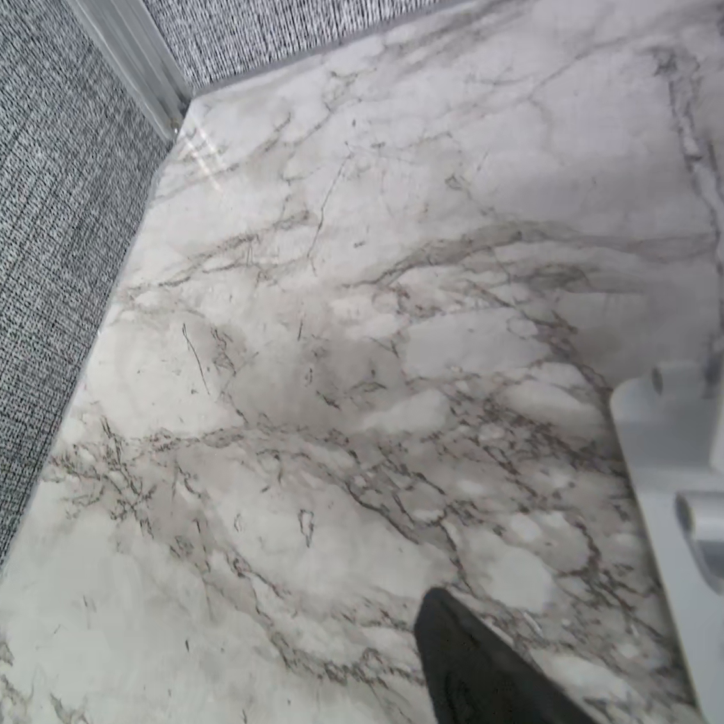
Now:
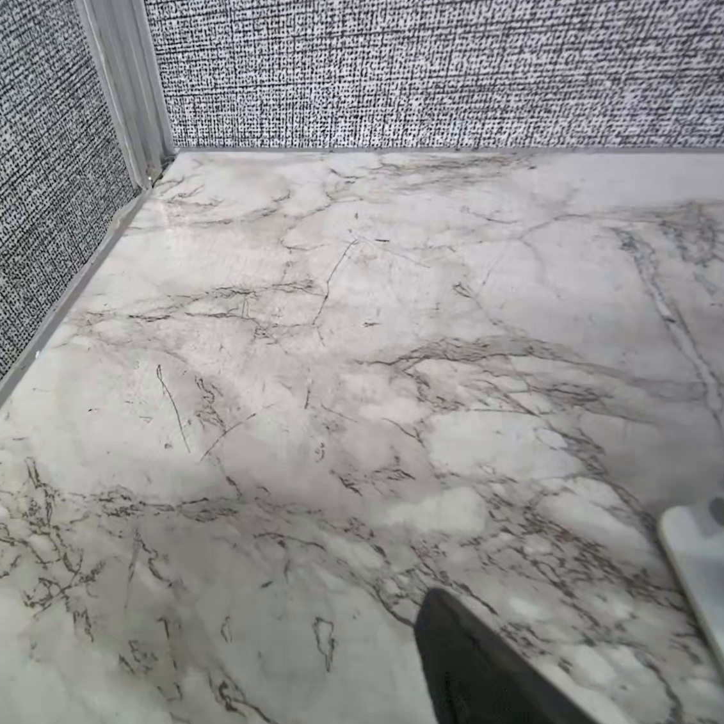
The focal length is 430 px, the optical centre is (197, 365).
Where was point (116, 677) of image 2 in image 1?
[169, 560]
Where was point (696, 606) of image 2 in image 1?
[629, 471]
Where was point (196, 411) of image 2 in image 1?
[213, 359]
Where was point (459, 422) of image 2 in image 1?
[434, 327]
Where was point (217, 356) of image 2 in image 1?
[228, 306]
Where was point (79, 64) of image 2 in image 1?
[83, 55]
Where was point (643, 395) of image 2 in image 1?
[637, 261]
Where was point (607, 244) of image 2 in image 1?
[637, 73]
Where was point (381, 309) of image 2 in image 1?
[370, 225]
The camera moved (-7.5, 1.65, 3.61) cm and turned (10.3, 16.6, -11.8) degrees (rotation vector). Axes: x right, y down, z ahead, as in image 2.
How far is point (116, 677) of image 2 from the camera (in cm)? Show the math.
Same point in image 1: (169, 560)
Lens distortion: small, but non-square pixels can throw off triangulation
Depth by eye ~ 16.9 cm
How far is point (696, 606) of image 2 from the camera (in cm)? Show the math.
Same point in image 1: (629, 471)
Lens distortion: small, but non-square pixels can throw off triangulation
Depth by eye ~ 14.5 cm
